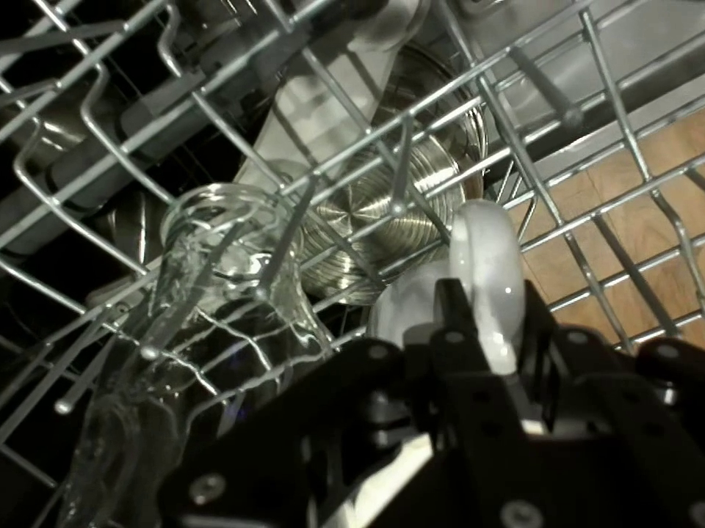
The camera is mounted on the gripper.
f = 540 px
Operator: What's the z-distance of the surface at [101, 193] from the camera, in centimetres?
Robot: 23.3cm
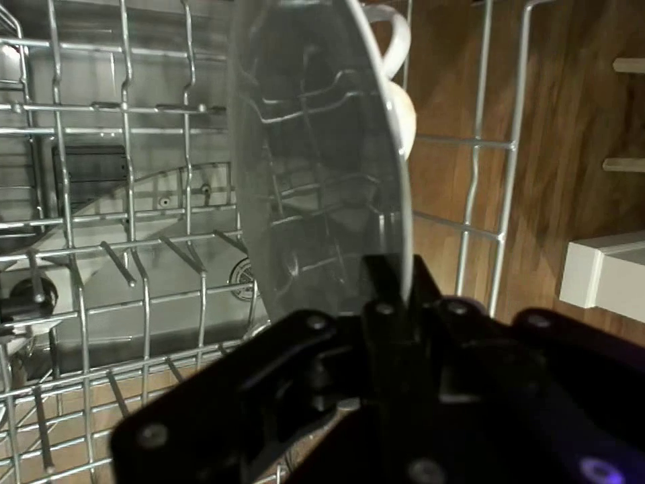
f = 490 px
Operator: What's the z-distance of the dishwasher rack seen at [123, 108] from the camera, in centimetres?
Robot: 31.5cm
